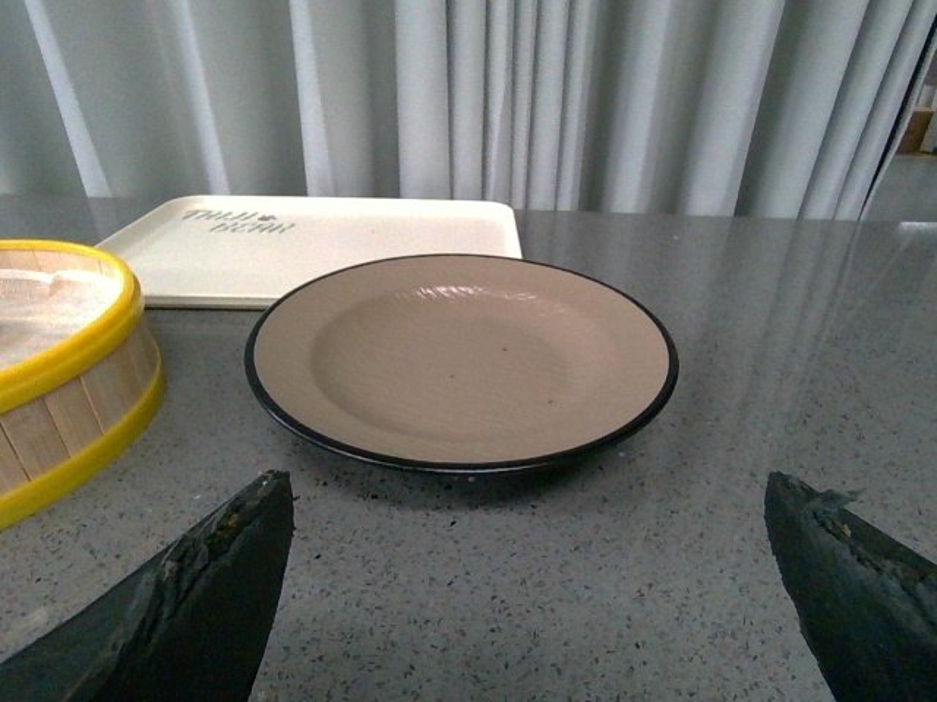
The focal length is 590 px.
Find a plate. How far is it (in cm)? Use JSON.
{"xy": [461, 359], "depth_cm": 34.1}
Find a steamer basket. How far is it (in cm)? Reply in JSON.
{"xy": [66, 380], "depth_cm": 25.8}
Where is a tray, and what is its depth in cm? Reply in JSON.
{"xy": [315, 242], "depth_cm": 58.9}
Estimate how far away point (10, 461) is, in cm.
24.7
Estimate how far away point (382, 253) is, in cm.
56.1
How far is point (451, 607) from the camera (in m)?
0.224
